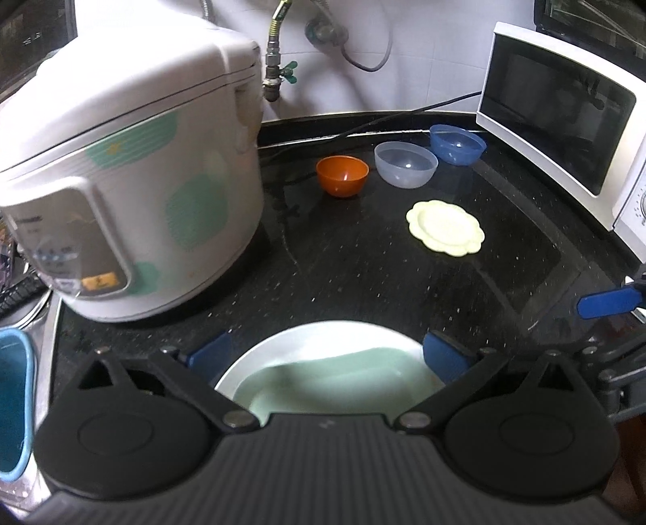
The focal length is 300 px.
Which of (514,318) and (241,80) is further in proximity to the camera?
(514,318)

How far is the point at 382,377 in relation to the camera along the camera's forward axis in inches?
8.15

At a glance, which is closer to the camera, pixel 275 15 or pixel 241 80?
pixel 241 80

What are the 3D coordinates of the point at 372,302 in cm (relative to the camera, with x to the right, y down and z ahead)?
(4.3, 4.0, 26.7)

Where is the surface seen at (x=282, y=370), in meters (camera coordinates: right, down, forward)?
(-0.030, 0.081, 0.207)

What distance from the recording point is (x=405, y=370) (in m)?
0.206

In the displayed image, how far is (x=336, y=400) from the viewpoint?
196 millimetres

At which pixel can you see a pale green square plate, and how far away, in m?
(335, 380), 0.207 m

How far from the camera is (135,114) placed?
12.4 centimetres

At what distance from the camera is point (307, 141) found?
0.492 meters

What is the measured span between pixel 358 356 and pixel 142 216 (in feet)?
0.583

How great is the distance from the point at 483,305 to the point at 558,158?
34.9 centimetres

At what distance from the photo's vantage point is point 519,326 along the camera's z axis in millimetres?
247

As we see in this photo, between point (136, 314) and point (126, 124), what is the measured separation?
149 mm

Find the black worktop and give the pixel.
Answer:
(363, 275)

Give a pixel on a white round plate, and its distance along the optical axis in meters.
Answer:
(323, 333), 0.222 meters

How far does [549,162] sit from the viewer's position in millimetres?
402

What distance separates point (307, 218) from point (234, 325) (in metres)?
0.152

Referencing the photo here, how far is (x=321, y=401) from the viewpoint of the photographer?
0.644ft

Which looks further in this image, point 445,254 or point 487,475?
point 445,254
